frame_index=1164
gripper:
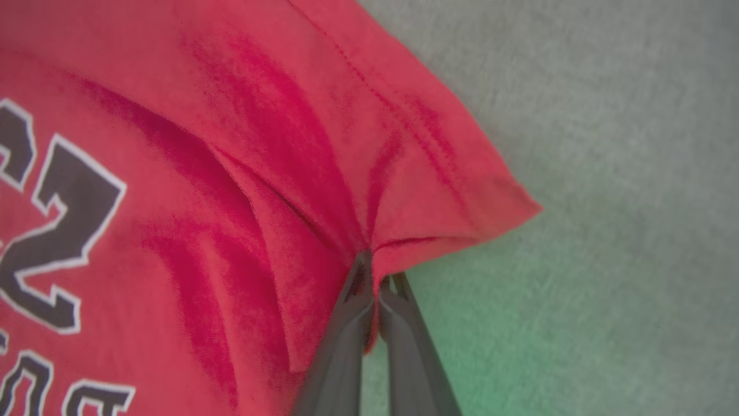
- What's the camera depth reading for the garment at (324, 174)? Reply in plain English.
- The garment at (324, 174) has a depth from the camera of 106 mm.
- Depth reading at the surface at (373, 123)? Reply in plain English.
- Measured from the camera, the surface at (373, 123) is 105 mm away.
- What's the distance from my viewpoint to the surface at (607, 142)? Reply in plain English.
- The z-distance from the camera to the surface at (607, 142) is 105 mm.
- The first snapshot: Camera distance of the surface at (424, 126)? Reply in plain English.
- Along the camera's viewing axis, the surface at (424, 126) is 101 mm out.
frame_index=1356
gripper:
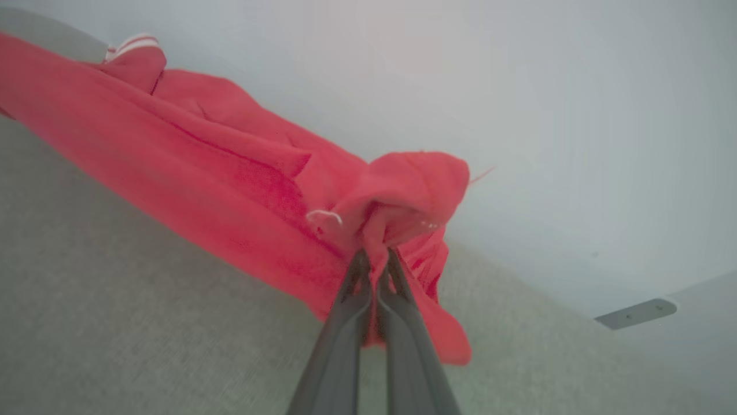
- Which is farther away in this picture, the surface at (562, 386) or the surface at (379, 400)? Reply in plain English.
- Measured from the camera, the farther of the surface at (562, 386) and the surface at (379, 400) is the surface at (562, 386).
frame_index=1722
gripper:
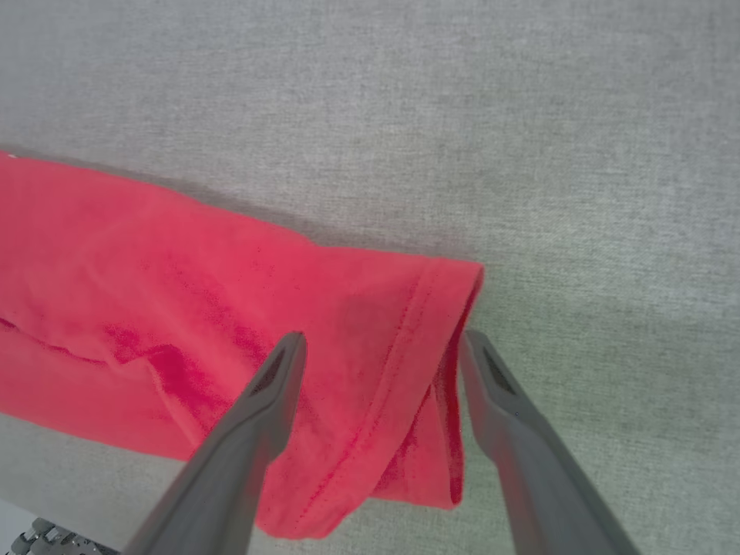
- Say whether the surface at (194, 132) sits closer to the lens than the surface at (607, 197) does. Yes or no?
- no
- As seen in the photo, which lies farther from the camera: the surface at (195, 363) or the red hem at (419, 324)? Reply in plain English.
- Depth comparison of the surface at (195, 363) and the red hem at (419, 324): the farther is the surface at (195, 363).
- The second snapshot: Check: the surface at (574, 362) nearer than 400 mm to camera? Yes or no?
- yes
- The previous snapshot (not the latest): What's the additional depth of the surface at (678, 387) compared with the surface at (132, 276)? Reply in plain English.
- The offset in depth of the surface at (678, 387) relative to the surface at (132, 276) is 47 mm.
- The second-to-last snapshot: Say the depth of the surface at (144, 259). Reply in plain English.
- The surface at (144, 259) sits 185 mm from the camera.
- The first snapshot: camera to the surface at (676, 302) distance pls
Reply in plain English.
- The surface at (676, 302) sits 103 mm from the camera.
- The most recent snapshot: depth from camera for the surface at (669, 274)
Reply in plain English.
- The surface at (669, 274) is at a depth of 133 mm.
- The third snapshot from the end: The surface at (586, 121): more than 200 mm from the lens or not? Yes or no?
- no
